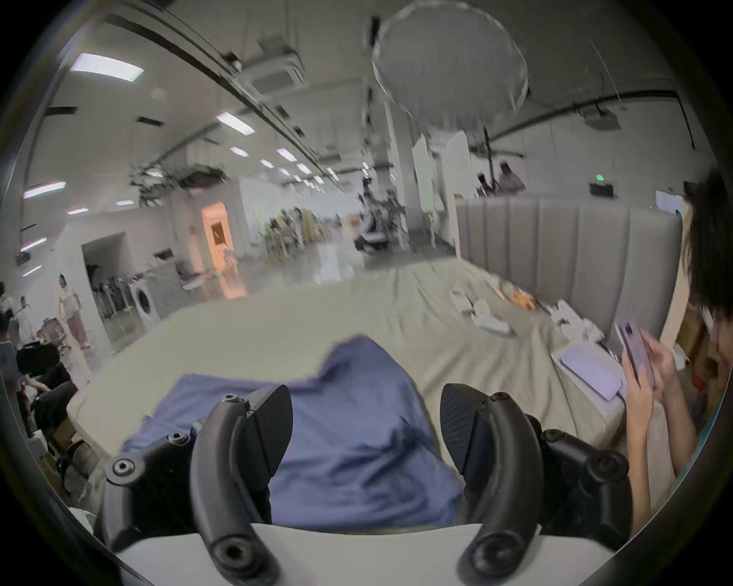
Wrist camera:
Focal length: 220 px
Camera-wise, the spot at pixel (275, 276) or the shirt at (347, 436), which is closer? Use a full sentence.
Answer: In the comparison between the spot at pixel (275, 276) and the shirt at (347, 436), the closer to the camera is the shirt at (347, 436).
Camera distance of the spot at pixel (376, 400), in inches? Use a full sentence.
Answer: The spot at pixel (376, 400) sits 14.6 inches from the camera.
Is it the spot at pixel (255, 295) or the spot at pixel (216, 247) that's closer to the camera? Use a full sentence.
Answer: Between the spot at pixel (255, 295) and the spot at pixel (216, 247), the one closer to the camera is the spot at pixel (255, 295).
